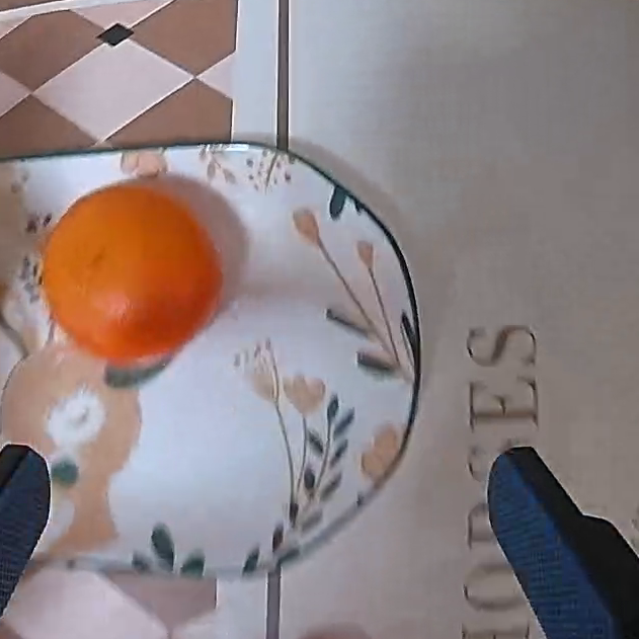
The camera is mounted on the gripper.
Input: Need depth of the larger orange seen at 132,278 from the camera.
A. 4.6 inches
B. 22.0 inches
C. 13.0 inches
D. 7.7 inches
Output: D
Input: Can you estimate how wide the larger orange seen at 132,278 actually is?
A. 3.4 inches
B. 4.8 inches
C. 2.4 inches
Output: C
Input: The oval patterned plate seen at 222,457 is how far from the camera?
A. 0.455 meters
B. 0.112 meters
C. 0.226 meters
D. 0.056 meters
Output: C
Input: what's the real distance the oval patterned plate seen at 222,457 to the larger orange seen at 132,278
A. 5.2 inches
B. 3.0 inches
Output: B
